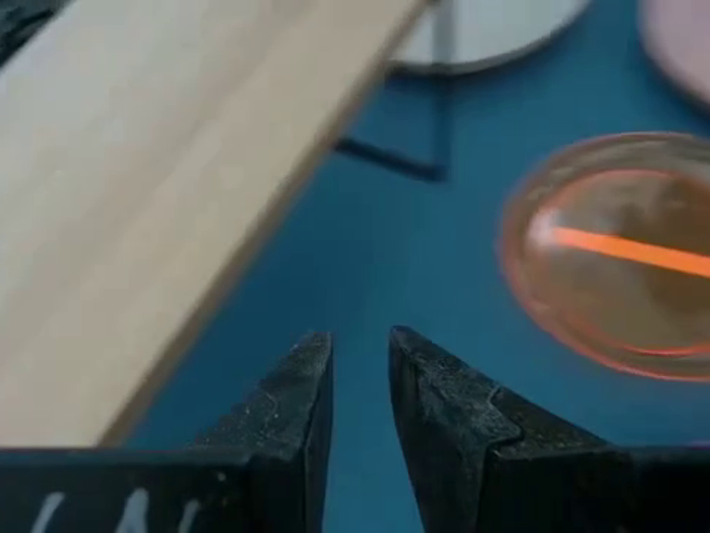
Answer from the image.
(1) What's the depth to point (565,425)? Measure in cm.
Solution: Approx. 6.6 centimetres
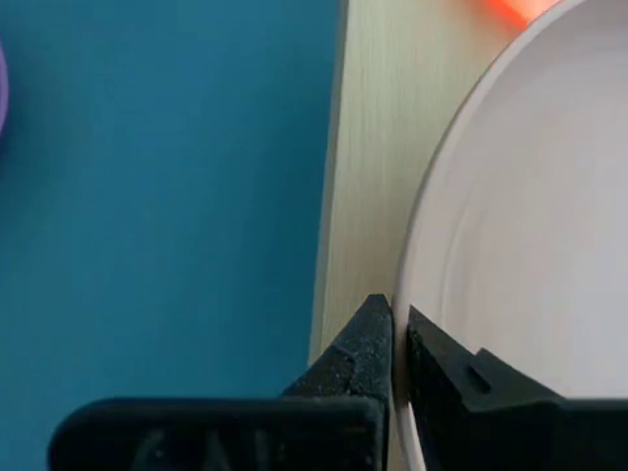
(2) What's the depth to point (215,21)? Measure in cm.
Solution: Approx. 31.0 centimetres
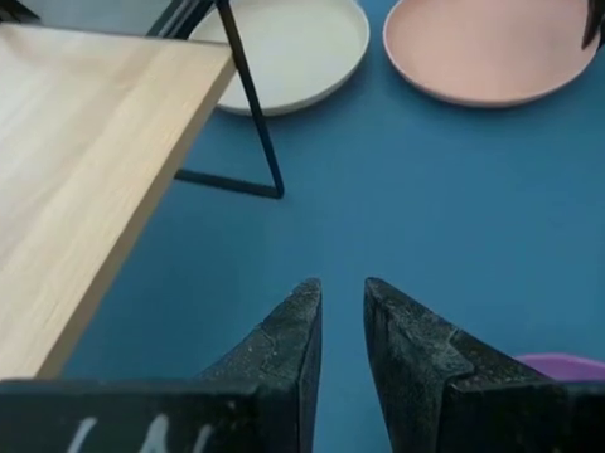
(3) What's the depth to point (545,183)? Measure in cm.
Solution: Approx. 32.6 centimetres
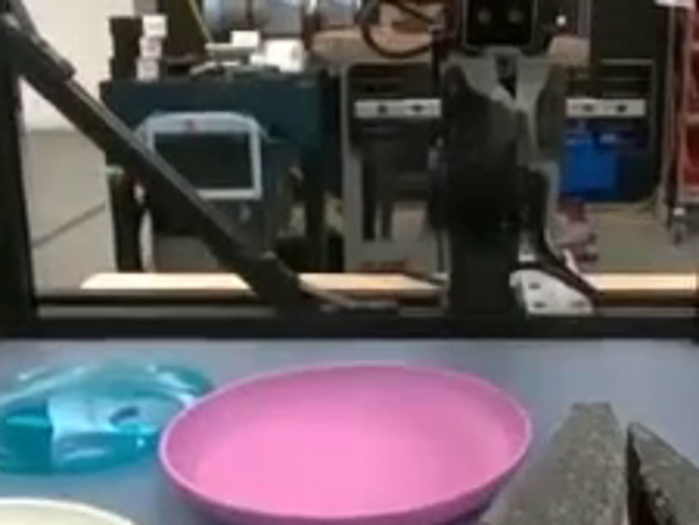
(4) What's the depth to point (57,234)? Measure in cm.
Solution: Approx. 405.9 centimetres
